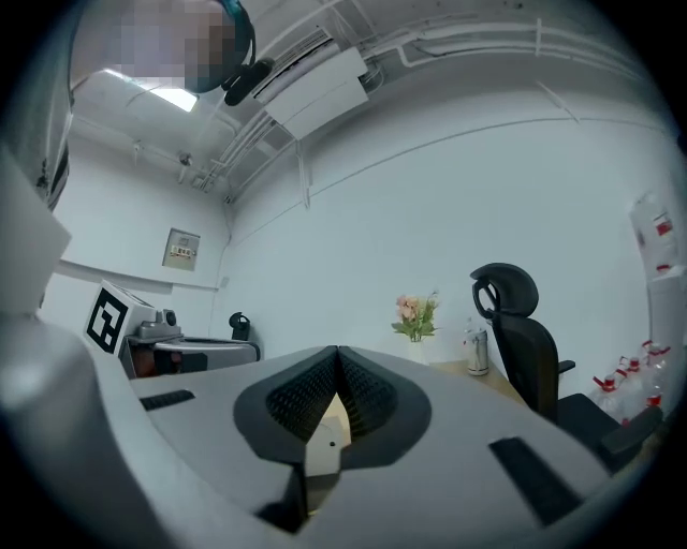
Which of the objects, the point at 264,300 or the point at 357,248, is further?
the point at 264,300

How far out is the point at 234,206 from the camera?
2.465 metres

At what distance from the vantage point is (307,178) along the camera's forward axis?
153.4cm

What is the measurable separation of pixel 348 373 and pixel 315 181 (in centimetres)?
168.2

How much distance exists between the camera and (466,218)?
754 millimetres

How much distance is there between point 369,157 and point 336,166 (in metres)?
0.333

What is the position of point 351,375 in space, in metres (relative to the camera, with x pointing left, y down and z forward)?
(-0.006, 0.064, 0.087)

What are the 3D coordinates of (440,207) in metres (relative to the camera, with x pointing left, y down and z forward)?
(-0.587, -0.368, 0.839)

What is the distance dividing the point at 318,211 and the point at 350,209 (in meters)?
0.324

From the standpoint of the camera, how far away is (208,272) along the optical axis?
1991 mm

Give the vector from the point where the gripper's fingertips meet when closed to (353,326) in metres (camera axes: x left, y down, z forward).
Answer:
(-0.086, 0.312, 0.898)

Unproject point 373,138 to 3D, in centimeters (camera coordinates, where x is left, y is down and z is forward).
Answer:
(-28.0, -115.7, 119.4)

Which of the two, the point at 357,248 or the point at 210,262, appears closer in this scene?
the point at 357,248

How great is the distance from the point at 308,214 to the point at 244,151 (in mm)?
1447

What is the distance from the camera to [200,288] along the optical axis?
185.5 centimetres

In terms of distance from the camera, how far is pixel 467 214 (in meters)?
0.751

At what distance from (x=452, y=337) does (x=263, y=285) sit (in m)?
1.654

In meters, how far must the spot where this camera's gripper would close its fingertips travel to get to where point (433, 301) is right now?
0.441

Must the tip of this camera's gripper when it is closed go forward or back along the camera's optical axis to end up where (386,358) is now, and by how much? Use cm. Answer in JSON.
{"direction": "back", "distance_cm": 1.9}

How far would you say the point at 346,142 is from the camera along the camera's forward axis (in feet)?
4.467

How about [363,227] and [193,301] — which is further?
[193,301]

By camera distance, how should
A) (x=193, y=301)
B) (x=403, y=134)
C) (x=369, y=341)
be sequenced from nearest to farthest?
(x=369, y=341), (x=403, y=134), (x=193, y=301)

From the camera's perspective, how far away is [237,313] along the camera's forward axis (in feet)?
4.757

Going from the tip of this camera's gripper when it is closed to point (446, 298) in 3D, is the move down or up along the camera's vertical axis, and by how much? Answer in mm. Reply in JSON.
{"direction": "down", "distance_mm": 99}

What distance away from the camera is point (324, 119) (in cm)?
125.8

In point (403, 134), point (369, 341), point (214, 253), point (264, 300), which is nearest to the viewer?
point (369, 341)

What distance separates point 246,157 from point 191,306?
2232 mm
